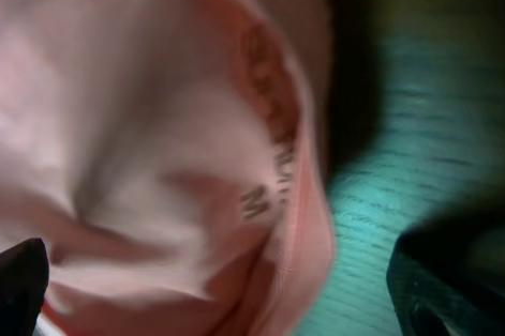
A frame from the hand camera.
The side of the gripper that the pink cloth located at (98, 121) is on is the left.
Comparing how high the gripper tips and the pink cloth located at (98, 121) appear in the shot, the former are lower.
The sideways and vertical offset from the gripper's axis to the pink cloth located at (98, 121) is 30 millimetres to the left and 39 millimetres up.
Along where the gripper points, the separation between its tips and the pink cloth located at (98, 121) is 10 millimetres.
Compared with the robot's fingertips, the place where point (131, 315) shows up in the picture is lower.
